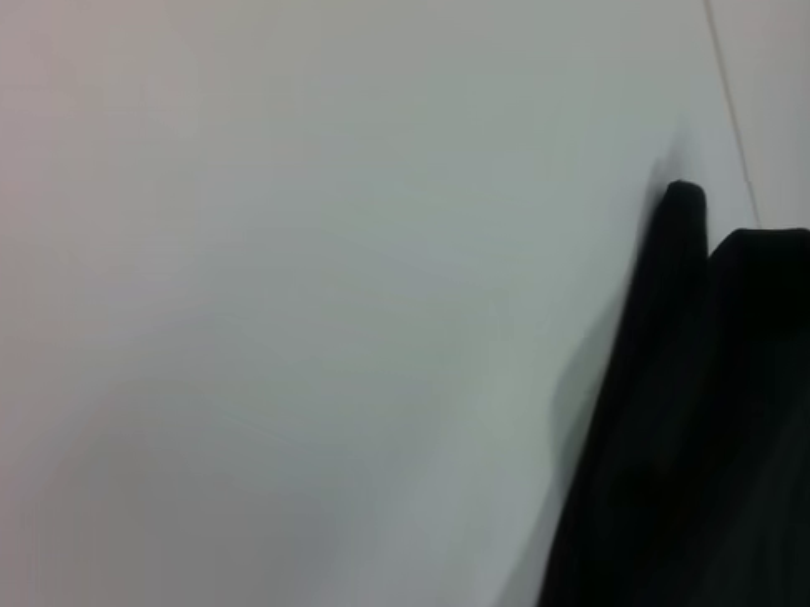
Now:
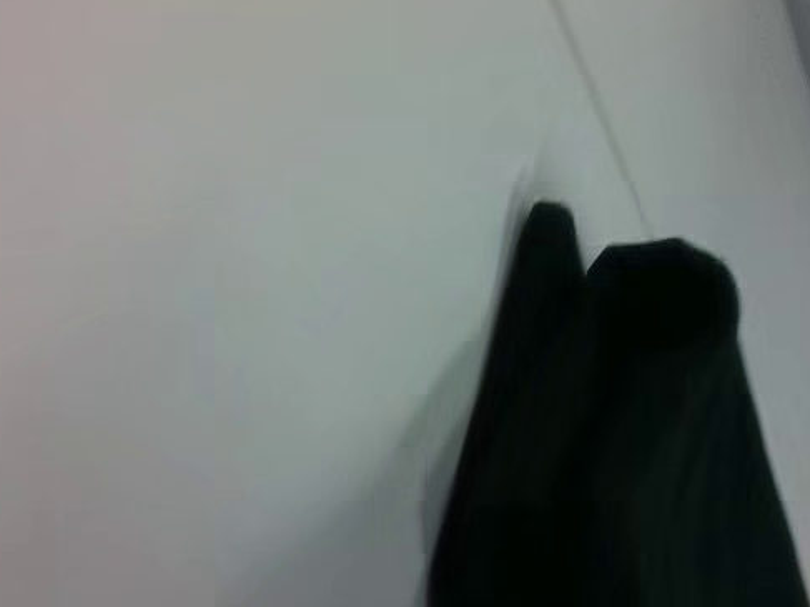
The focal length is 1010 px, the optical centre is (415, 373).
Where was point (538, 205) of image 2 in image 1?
[674, 184]
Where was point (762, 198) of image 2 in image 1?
out of view
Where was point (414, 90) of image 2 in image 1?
[586, 68]
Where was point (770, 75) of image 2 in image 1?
out of view
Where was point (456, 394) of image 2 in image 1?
[593, 356]
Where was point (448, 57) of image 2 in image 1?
[614, 39]
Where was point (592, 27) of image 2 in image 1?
[729, 22]
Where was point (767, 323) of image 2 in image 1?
out of view
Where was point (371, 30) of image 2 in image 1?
[558, 8]
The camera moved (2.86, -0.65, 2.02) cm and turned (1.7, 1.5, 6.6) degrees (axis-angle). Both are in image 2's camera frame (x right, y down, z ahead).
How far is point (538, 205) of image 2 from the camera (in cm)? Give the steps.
Same point in image 1: (674, 184)
Lens distortion: small
With the camera's turn undone = (674, 184) rotated by (-1.7, -1.5, -6.6) degrees = (623, 189)
Disparity in x = 623 − 538 = 85 px
Pixels from centre = 623 − 415 = 208 px
Depth = (focal length × move right − pixels from centre × move ahead) / disparity = (1010 × 2.86 − 208 × 2.02) / 85 = (2888.6 − 420.16) / 85 = 2468.44 / 85 = 29.0 cm
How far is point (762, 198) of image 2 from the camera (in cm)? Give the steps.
Same point in image 1: out of view, so can't triangulate
Depth by eye ≈ 60.7 cm
